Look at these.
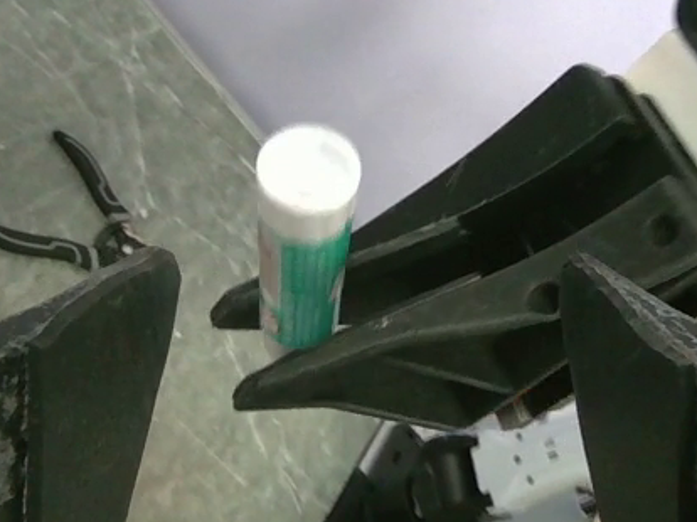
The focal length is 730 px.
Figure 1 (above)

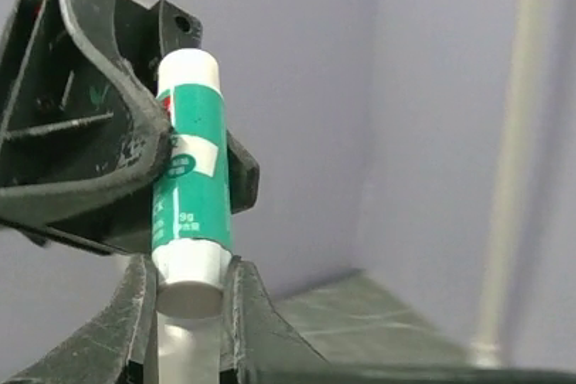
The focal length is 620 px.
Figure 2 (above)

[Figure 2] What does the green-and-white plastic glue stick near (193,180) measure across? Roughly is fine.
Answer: 2 cm
